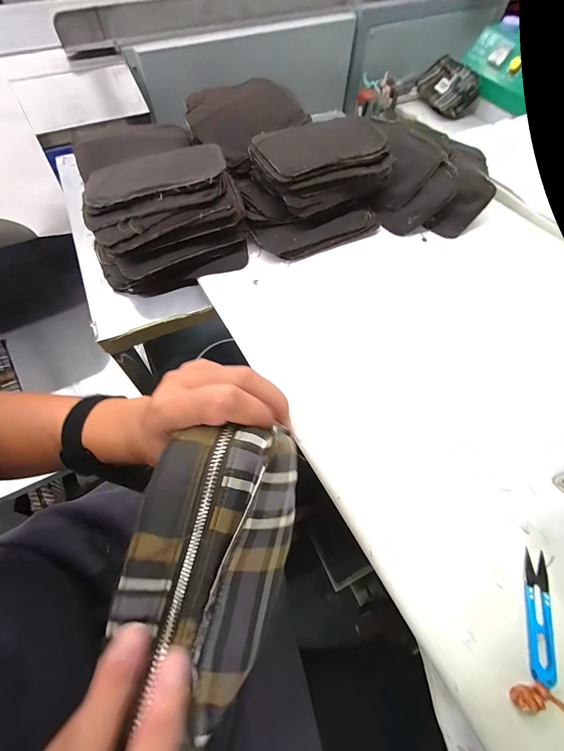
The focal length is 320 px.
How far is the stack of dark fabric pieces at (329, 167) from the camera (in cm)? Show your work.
Edge pixels: (252, 174), (388, 142)
Real span ≈ 23.1 cm
Span in the image = √((388 - 252)² + (174 - 142)²) = 140 px
Distance = focal length × real span / span in the image = 320 × 23.1 / 140 = 52.8 cm
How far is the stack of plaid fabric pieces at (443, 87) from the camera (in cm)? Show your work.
Edge pixels: (426, 70), (470, 105)
Real span ≈ 18.9 cm
Span in the image = √((470 - 426)² + (105 - 70)²) = 56 px
Distance = focal length × real span / span in the image = 320 × 18.9 / 56 = 108.0 cm
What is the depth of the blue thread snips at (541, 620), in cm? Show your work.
Edge pixels: (540, 551), (552, 689)
Real span ≈ 12.5 cm
Span in the image = √((552 - 540)² + (689 - 551)²) = 139 px
Distance = focal length × real span / span in the image = 320 × 12.5 / 139 = 28.8 cm
